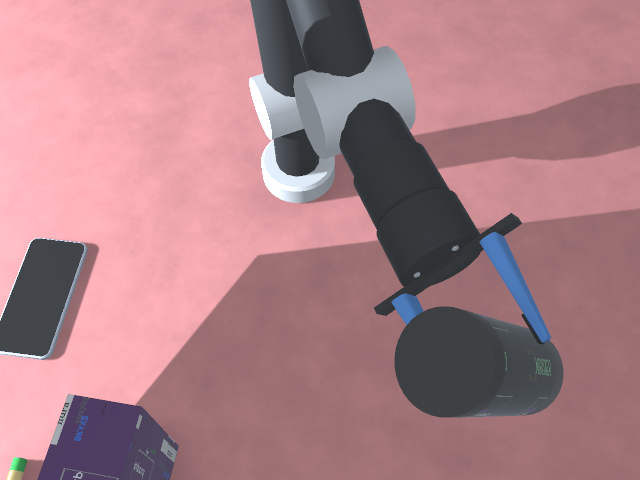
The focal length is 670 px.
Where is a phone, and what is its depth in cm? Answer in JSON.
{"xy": [40, 298], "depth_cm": 80.4}
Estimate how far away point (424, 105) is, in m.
0.95
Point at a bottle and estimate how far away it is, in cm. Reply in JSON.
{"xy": [475, 366], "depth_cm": 36.2}
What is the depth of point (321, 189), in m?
0.86
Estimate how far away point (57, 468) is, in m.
0.56
